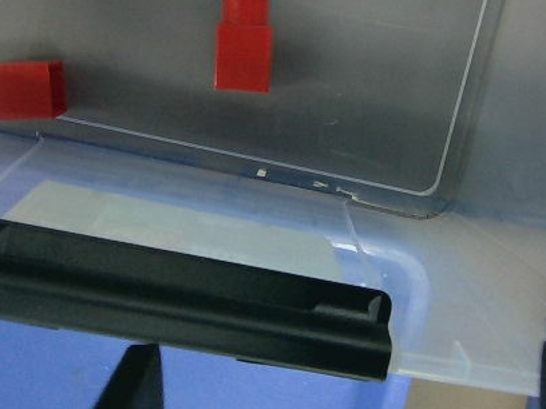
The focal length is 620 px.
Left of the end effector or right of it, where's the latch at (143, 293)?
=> Left
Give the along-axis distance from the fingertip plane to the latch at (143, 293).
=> 2.5 in
